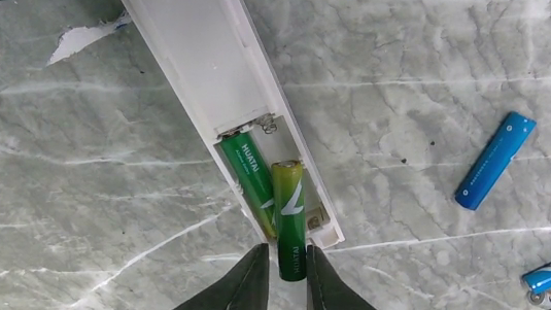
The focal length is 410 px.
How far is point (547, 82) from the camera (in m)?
0.156
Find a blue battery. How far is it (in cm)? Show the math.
Pixel: (514, 129)
Opposite edges: (461, 205), (523, 117)
Size in the image = √((523 − 461)² + (205 − 117)²) = 108 px
True size ≈ 4.2 cm
Depth = focal length × true size / size in the image = 410 × 4.2 / 108 = 15.9 cm
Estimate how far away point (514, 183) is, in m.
0.180
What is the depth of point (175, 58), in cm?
11.5
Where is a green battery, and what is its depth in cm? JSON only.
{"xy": [285, 172], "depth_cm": 13.3}
